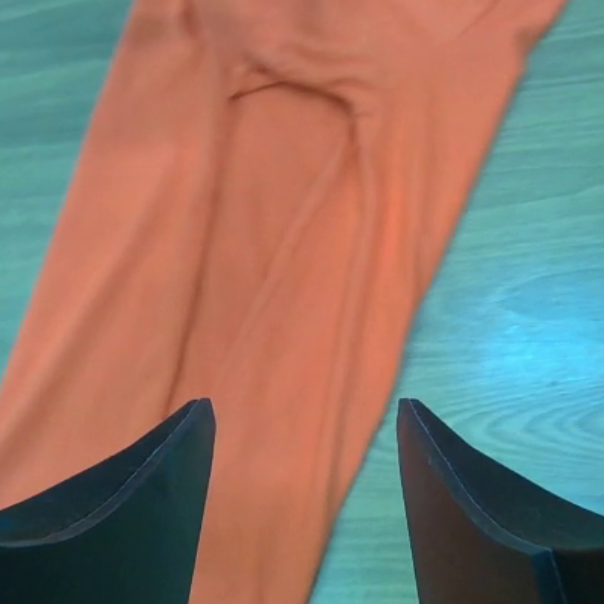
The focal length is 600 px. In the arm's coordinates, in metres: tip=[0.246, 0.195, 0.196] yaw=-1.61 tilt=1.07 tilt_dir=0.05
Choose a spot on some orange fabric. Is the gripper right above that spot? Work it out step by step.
Orange fabric: at (294, 126)
Going straight down, the gripper lands at: (370, 436)
Offset right in the image ≈ -0.040 m
Offset up in the image ≈ 0.186 m
Image right, in the arm's axes = (cos(yaw), sin(yaw)) = (cos(-1.61), sin(-1.61)) = (-0.039, -0.999)
Image up, in the arm's axes = (-sin(yaw), cos(yaw)) = (0.999, -0.039)
Move = offset right · image right + offset up · image up = -0.040 · (-0.039, -0.999) + 0.186 · (0.999, -0.039) = (0.187, 0.033) m
Target = tip + move = (0.246, 0.195) + (0.187, 0.033) = (0.433, 0.228) m
Length of the move = √(0.187² + 0.033²) = 0.190 m
Lined up (within 0.02 m)? 0.190 ≥ 0.02, so no
